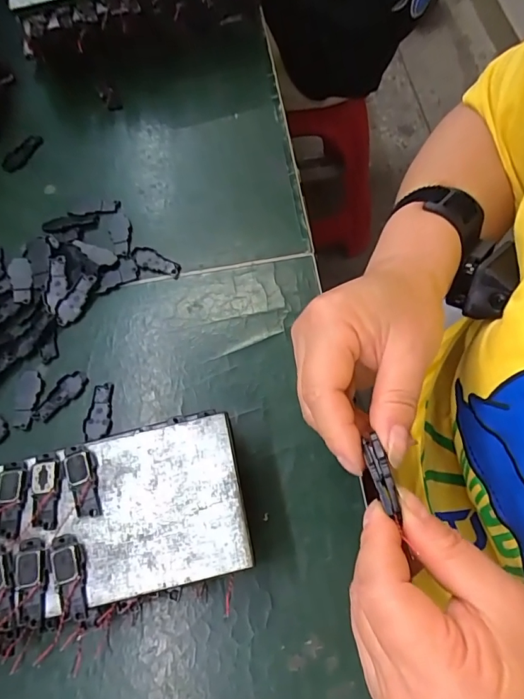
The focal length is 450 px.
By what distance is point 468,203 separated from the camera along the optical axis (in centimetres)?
27.8

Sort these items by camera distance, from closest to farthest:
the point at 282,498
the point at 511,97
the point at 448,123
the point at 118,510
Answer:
the point at 118,510 < the point at 282,498 < the point at 511,97 < the point at 448,123

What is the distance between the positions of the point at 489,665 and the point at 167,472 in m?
0.162

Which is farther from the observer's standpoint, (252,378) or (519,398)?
(252,378)

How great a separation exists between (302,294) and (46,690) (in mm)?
271

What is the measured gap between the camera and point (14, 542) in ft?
0.743

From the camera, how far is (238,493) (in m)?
0.223

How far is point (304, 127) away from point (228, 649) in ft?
2.978

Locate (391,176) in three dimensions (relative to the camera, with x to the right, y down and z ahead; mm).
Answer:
(376, -488, 1314)

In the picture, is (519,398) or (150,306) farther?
(150,306)

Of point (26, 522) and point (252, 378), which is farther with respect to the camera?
point (252, 378)

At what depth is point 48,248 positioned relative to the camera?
343 millimetres

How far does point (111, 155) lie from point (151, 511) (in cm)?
29.3

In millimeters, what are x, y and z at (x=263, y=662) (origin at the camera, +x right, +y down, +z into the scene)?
(1, 163, 221)

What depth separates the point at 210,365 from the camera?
0.300 metres

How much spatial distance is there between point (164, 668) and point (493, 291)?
27.6 centimetres

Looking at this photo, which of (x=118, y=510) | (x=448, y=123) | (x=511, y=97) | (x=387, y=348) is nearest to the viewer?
(x=387, y=348)

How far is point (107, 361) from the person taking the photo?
0.311 meters

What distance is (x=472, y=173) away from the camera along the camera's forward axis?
328 mm

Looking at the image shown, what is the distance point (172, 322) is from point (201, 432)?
104 millimetres

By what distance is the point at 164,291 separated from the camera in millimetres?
330

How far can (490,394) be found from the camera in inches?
9.31

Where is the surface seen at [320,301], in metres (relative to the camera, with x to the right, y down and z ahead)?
(0.028, -0.021, 0.211)
